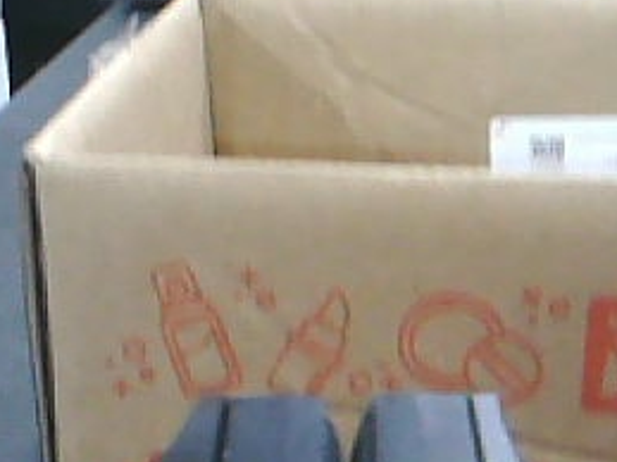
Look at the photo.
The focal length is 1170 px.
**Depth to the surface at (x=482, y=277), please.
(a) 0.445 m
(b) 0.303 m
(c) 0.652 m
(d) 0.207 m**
d

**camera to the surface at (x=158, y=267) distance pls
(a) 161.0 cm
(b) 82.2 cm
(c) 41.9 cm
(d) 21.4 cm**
d

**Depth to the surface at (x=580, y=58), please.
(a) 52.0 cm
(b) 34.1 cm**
b

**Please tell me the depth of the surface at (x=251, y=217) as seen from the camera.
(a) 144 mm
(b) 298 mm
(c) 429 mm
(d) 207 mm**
d

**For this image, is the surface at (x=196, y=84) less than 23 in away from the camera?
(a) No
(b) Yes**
b

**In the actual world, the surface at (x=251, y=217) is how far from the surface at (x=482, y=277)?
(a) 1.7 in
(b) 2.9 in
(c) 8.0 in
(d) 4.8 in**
a

